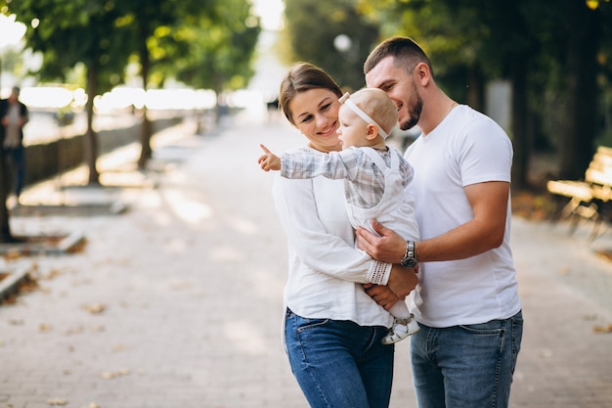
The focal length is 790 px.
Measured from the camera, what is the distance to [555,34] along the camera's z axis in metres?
15.3

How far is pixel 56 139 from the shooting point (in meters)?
20.9

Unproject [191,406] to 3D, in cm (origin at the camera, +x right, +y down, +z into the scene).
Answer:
(-78, 137, 534)

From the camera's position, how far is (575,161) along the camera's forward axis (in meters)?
14.0

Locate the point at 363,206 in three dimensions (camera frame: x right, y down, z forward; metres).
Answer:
(0.19, 0.01, 2.63)

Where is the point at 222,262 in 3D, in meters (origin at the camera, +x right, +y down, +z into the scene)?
(-1.09, 0.77, 10.30)

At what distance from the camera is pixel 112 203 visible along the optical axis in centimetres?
1525

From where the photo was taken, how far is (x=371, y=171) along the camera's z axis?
2.57 metres

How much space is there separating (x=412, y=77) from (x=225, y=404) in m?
3.28

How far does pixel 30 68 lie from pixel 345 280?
48.0 feet

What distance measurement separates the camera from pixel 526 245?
37.4ft

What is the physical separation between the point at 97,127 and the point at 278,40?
26.8 metres

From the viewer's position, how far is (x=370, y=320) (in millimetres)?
2725

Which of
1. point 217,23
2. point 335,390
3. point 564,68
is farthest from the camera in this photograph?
point 217,23

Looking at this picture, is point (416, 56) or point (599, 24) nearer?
point (416, 56)

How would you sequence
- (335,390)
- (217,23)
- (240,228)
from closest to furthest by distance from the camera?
(335,390) → (240,228) → (217,23)

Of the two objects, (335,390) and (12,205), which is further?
(12,205)

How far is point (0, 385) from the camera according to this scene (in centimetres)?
571

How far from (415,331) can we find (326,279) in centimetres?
38

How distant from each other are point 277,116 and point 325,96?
57979 millimetres

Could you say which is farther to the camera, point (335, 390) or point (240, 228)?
point (240, 228)

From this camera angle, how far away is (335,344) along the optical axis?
8.86 feet

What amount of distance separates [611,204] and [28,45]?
10009mm
